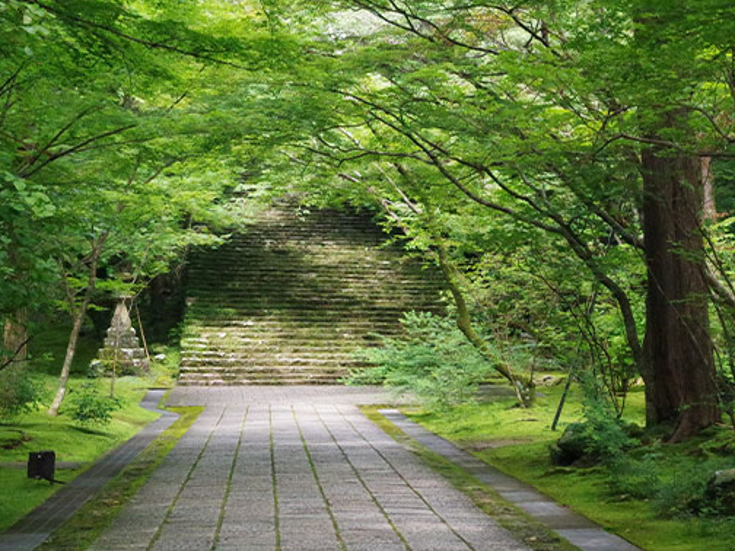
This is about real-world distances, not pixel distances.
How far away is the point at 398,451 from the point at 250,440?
87.3 inches

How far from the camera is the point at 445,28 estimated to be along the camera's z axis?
12.9m

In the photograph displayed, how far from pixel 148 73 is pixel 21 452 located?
6001 millimetres

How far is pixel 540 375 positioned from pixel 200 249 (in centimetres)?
1230

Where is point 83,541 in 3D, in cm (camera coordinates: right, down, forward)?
(-198, 186, 794)

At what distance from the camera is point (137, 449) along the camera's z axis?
554 inches

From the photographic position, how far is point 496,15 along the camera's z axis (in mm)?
15157

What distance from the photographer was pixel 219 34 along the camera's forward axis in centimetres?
973

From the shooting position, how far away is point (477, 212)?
590 inches

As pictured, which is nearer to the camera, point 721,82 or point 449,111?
point 721,82

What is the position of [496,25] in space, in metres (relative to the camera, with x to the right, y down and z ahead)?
(1.88, -3.65, 16.69)

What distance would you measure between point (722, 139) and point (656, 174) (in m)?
1.66

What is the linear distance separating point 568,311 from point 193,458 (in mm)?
5191

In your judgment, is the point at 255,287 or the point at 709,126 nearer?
the point at 709,126

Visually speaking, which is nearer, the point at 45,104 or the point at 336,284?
the point at 45,104

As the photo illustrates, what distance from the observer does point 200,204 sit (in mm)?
19238

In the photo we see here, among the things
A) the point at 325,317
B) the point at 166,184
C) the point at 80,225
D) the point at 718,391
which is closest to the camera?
the point at 80,225

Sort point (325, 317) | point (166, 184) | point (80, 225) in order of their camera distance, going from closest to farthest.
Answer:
point (80, 225) → point (166, 184) → point (325, 317)

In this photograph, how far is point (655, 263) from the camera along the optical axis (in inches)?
492

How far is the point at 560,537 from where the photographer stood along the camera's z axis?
27.2 feet

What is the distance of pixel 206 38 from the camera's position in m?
8.07

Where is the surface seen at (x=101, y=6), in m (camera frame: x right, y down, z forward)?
(-1.60, -1.62, 6.83)

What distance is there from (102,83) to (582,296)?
6872 millimetres
